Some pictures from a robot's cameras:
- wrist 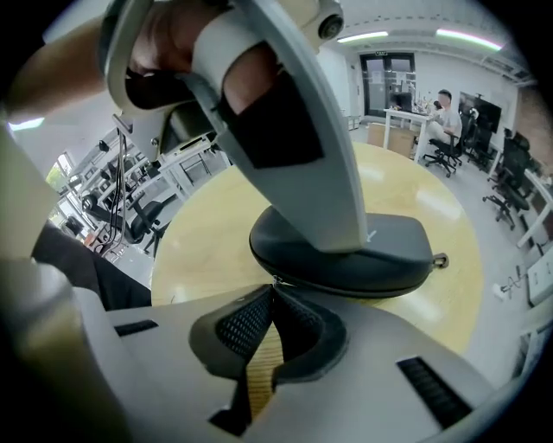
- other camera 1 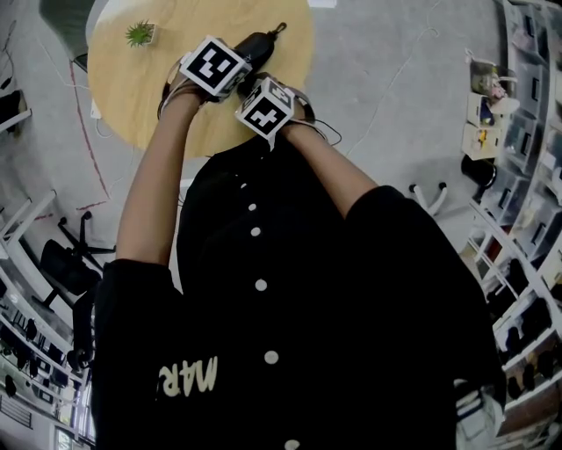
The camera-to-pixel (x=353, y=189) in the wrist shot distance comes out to 9.6 cm.
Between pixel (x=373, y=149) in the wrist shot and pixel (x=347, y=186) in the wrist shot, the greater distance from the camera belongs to pixel (x=373, y=149) in the wrist shot.
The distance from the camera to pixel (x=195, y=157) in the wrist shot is 278.6 cm.
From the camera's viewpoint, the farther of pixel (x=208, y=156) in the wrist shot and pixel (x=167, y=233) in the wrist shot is pixel (x=208, y=156) in the wrist shot.
